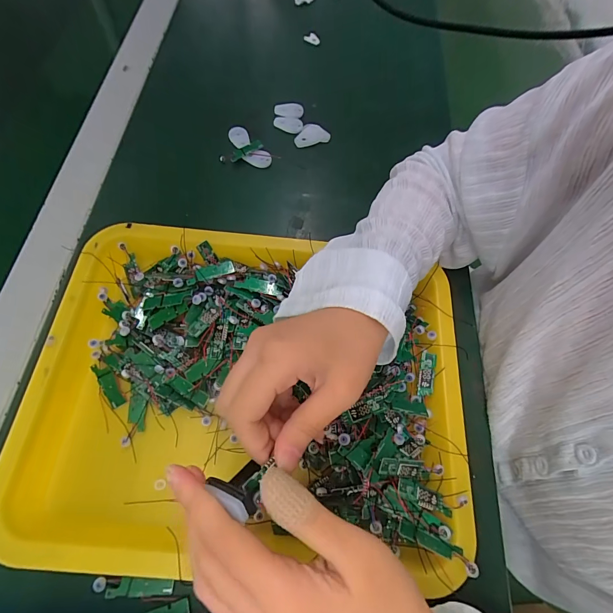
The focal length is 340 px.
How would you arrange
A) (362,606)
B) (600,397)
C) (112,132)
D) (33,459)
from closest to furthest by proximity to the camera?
(362,606)
(600,397)
(33,459)
(112,132)

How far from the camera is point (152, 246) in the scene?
318 mm

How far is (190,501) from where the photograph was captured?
155 millimetres

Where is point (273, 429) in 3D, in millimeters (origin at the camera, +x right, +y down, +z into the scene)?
(-19, 68, 187)

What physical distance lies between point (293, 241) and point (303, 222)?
0.194 feet

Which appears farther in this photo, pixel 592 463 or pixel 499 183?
pixel 499 183

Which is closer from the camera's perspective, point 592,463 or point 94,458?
point 592,463

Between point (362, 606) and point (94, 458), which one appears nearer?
point (362, 606)

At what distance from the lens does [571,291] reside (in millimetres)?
212

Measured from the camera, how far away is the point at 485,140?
25.4 centimetres

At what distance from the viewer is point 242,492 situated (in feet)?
0.521

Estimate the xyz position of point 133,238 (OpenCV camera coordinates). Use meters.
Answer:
(-0.161, -0.063, 0.314)

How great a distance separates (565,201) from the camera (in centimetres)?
23.8

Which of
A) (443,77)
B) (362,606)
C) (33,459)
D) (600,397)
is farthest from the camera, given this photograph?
(443,77)

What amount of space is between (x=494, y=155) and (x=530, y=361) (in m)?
0.154

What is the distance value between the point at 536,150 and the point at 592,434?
18.3 centimetres

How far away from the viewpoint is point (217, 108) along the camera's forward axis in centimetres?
73.9

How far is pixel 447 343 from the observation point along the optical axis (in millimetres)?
284

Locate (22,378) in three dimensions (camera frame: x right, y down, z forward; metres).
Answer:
(-0.240, 0.061, 0.286)

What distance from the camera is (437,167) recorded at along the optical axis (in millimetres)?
288

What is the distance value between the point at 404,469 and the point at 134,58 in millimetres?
564

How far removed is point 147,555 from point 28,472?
4.22 inches

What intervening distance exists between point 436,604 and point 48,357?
32.4cm
